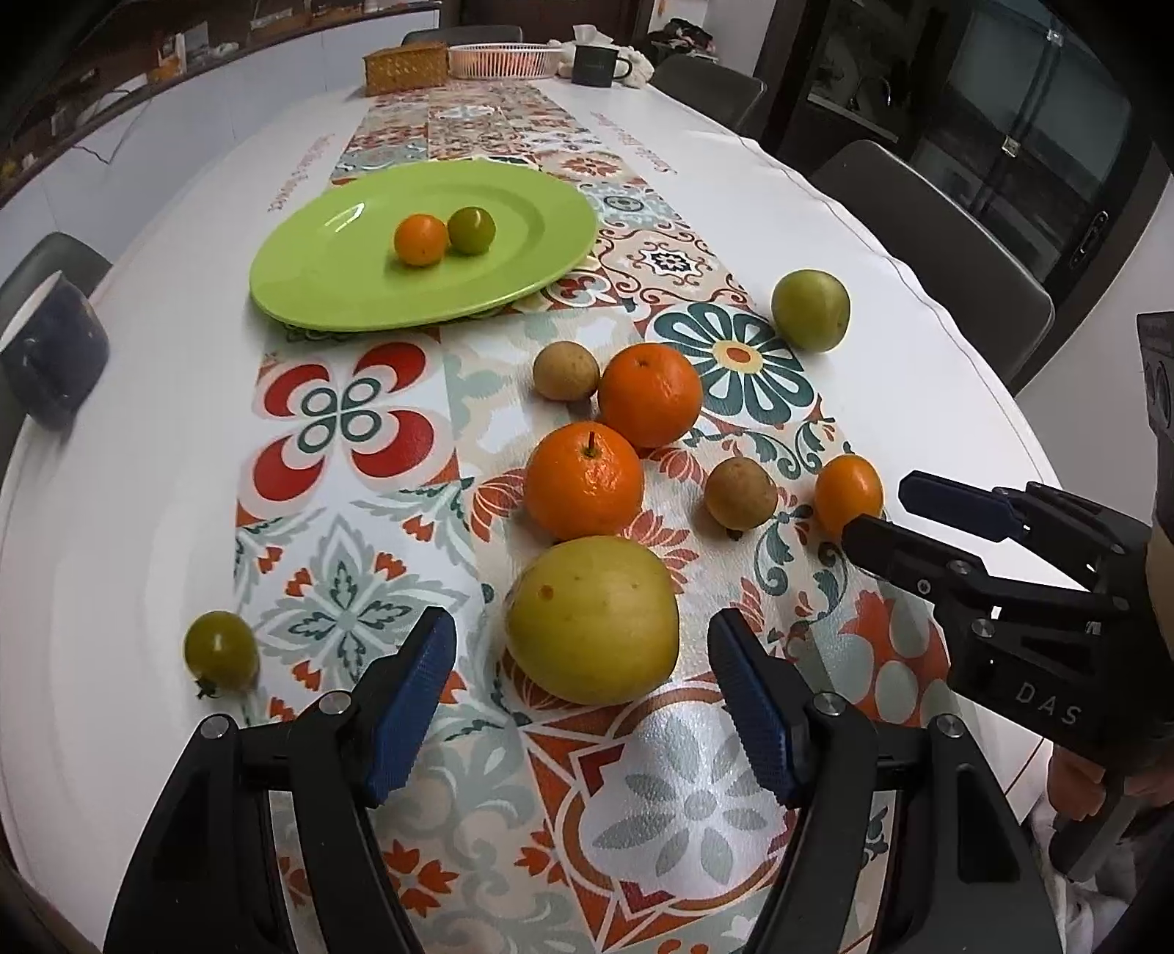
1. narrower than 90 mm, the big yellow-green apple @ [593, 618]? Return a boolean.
true
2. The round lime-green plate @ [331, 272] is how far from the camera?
213 mm
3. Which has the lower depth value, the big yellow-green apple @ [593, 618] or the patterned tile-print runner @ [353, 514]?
the big yellow-green apple
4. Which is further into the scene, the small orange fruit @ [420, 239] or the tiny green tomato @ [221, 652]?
the small orange fruit
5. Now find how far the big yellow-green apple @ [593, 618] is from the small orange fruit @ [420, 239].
214 mm
